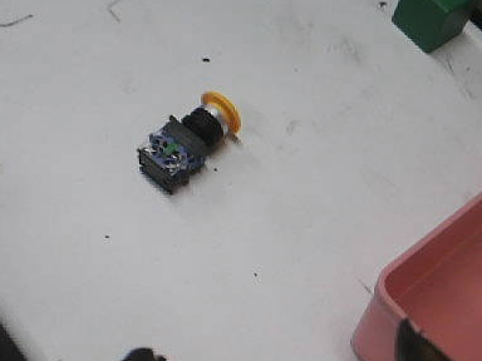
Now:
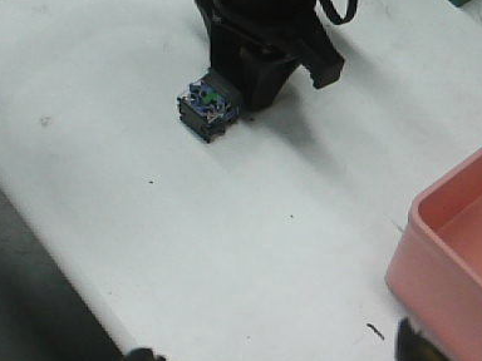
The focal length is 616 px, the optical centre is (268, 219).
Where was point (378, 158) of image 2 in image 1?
[346, 212]
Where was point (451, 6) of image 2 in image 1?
[420, 52]
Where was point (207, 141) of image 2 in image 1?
[170, 192]
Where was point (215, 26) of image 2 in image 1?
moved
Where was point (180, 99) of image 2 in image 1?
[140, 150]
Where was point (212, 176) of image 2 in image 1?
[173, 230]
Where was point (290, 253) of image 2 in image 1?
[253, 315]
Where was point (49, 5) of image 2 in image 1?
[2, 42]
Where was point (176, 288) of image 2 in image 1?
hidden
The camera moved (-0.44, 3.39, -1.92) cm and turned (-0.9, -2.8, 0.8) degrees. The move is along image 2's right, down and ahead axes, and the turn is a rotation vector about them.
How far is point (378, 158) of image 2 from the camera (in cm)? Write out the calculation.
Match in image 1: (346, 212)
Lens distortion: small
Corrected for the turn = (346, 212) rotated by (0.9, 2.8, -0.8) degrees = (377, 201)
Parallax in y = 201 - 158 = 43 px
Pixels from centre = 201 - 219 = -18 px
Depth = (focal length * move down - pixels from centre * move ahead) / parallax = (616 * 3.39 - (-18) * (-1.92)) / 43 = (2088.24 - 34.56) / 43 = 2053.68 / 43 = 47.8 cm
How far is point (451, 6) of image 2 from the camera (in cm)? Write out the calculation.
Match in image 1: (420, 52)
Lens distortion: small
Corrected for the turn = (420, 52) rotated by (0.9, 2.8, -0.8) degrees = (451, 37)
Parallax in y = 37 - 6 = 31 px
Pixels from centre = 37 - 219 = -182 px
Depth = (focal length * move down - pixels from centre * move ahead) / parallax = (616 * 3.39 - (-182) * (-1.92)) / 31 = (2088.24 - 349.44) / 31 = 1738.8 / 31 = 56.1 cm
